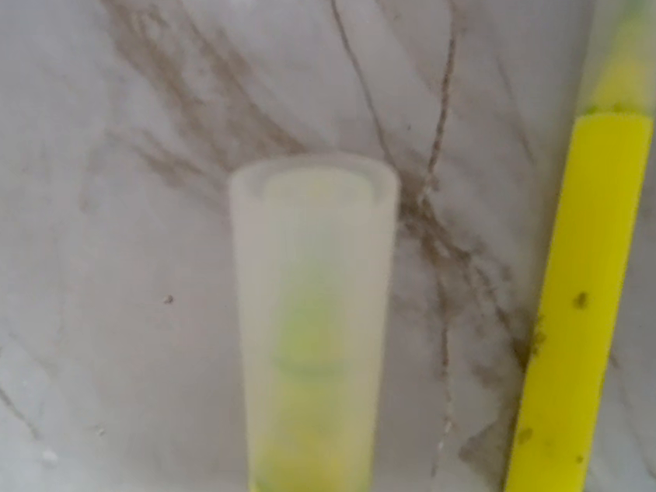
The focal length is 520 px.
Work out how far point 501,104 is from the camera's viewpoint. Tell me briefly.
12.0 cm from the camera.
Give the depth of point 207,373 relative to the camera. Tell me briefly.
The depth is 10.9 cm.
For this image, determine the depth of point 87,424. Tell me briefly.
10.5 cm, roughly.
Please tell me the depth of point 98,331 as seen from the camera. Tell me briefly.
It's 10.5 cm away.
